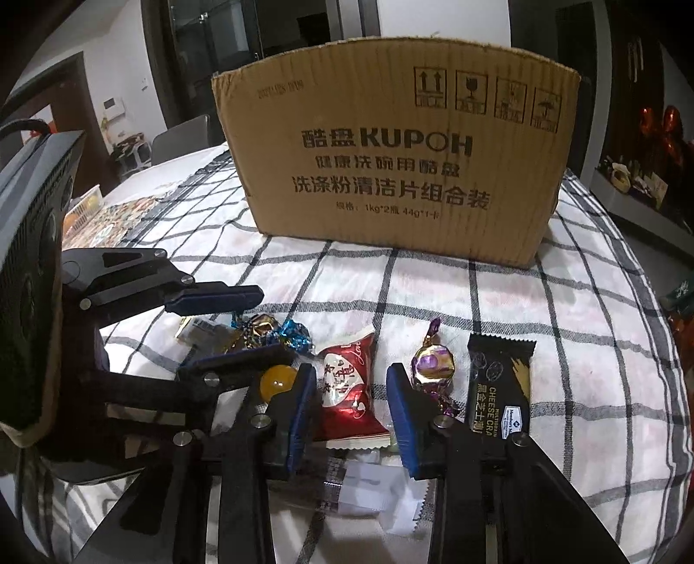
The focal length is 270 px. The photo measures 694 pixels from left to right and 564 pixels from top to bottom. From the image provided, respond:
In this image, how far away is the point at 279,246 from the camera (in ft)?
0.723

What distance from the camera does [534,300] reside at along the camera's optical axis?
154mm

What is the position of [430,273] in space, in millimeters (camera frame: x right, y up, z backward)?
(55, 17, -180)

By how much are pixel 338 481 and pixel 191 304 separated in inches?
4.43

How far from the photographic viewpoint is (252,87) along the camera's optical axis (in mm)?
121

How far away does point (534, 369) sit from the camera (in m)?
0.123

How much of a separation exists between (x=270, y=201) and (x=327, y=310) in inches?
3.99

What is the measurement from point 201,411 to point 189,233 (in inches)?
9.80

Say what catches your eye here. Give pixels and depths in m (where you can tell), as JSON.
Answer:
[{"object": "cardboard box", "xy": [397, 152], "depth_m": 0.138}, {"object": "red packet", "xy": [349, 390], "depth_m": 0.113}, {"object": "low shelf", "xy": [638, 195]}, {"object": "grey chair", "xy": [182, 139], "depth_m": 0.657}, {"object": "white wall", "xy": [442, 17]}, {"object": "black-and-white checked cloth", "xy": [585, 329]}]

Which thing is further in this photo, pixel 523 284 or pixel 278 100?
pixel 523 284

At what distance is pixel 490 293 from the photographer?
0.533ft

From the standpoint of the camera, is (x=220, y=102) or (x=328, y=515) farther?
(x=220, y=102)

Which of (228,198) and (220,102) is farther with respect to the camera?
(228,198)

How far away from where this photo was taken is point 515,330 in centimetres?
14.2

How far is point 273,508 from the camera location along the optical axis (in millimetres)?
92

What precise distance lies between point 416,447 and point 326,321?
105 millimetres

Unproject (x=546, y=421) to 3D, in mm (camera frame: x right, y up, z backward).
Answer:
(103, -64, -102)

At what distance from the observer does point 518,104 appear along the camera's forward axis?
0.089 meters
